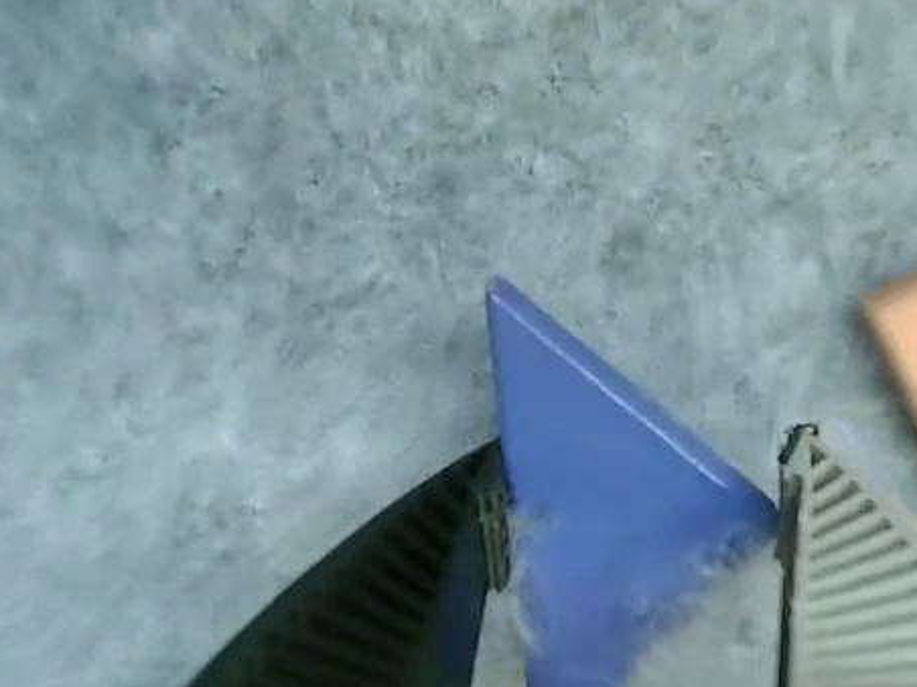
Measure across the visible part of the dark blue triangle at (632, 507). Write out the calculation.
Real span ≈ 3.4 cm
Edges: (514, 520), (763, 494)
Span in pixels = √((763 - 514)² + (520 - 494)²) = 250 px
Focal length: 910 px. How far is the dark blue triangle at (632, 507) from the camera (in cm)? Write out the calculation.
Distance = focal length × real span / span in pixels = 910 × 3.4 / 250 = 12.4 cm
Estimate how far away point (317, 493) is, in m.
0.14
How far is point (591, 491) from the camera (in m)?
0.12
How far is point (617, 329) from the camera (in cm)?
13.0
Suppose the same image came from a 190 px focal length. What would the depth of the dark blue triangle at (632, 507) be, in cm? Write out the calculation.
Distance = focal length × real span / span in pixels = 190 × 3.4 / 250 = 2.6 cm
